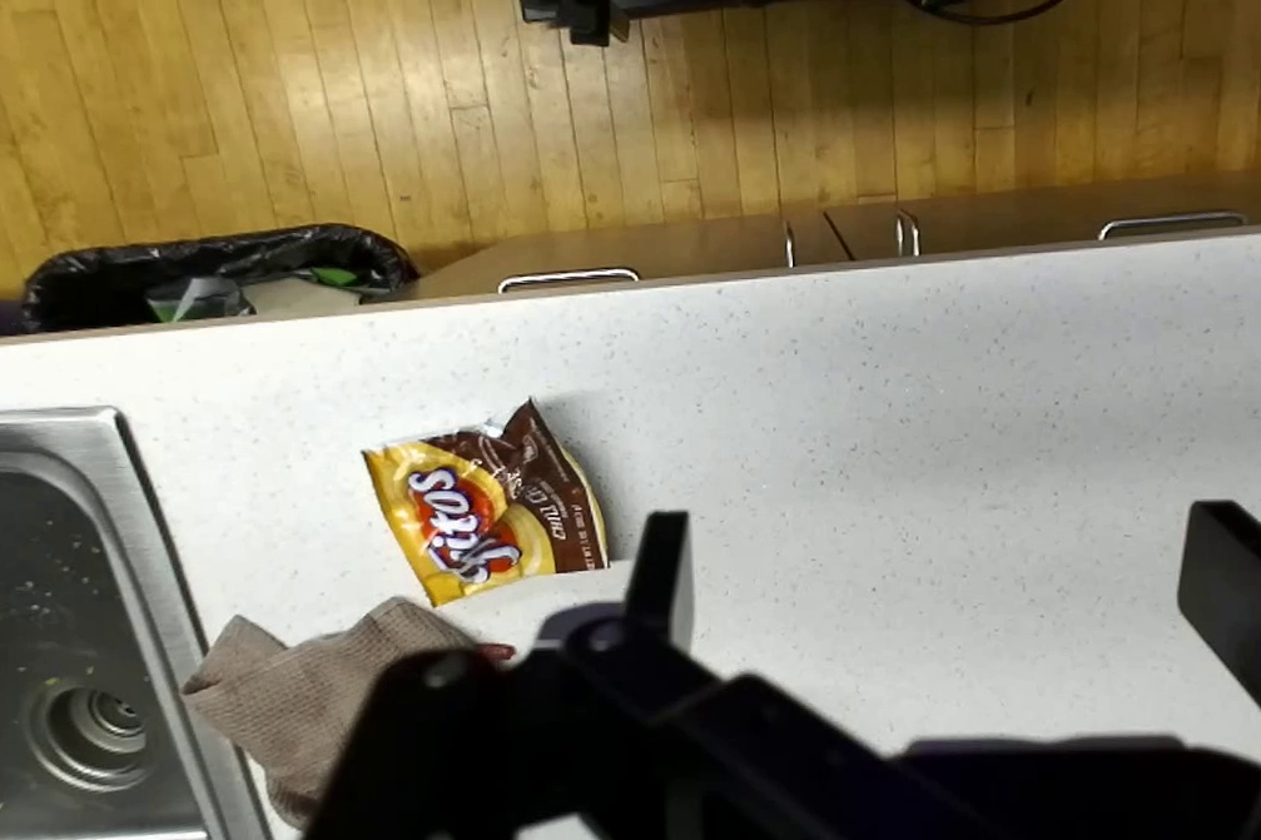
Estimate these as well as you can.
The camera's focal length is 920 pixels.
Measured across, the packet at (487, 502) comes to 11.9 cm.
